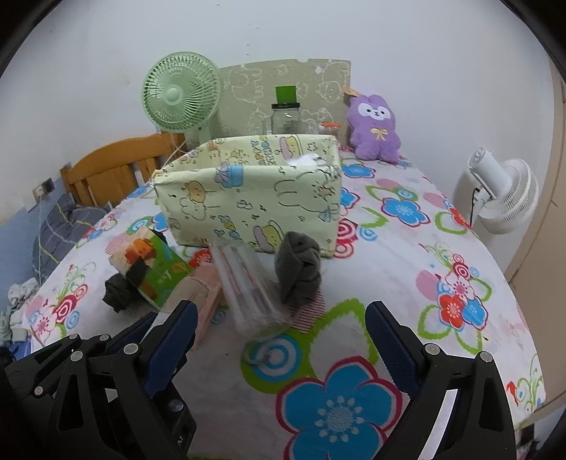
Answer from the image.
Leaving out the nearer of the purple plush at (x=374, y=138) and the dark grey sock at (x=297, y=261) to the camera, is the purple plush at (x=374, y=138) the one left?
yes
Is the purple plush at (x=374, y=138) lost if only the left half of the frame is kept?
yes
If the arm drove the camera straight at either of the purple plush at (x=374, y=138) or the dark grey sock at (x=297, y=261) at the same speed, which would leave more time to stop before impact?
the purple plush
Sorting by position in the frame with the highest in the image listed first, which of the dark grey sock at (x=297, y=261) or the purple plush at (x=374, y=138) comes first?
the purple plush
If an opening were sized for the pale green cartoon-print fabric box at (x=232, y=187) but the dark grey sock at (x=297, y=261) needed to pass through, would it be too narrow or too wide?
too wide
